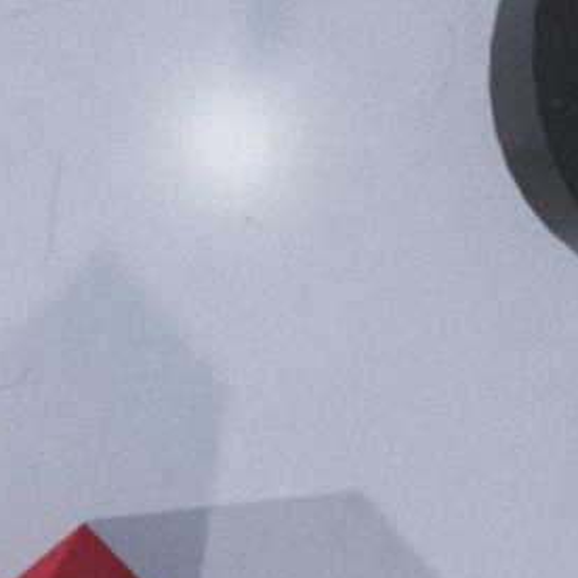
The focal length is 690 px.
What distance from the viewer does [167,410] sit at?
0.150 metres

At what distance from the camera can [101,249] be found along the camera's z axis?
0.476ft

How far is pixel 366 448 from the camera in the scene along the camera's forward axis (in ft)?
0.498

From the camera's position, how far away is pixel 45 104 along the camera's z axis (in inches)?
5.55

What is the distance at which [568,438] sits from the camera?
152 millimetres

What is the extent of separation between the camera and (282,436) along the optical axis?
151mm

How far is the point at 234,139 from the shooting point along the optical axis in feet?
0.469
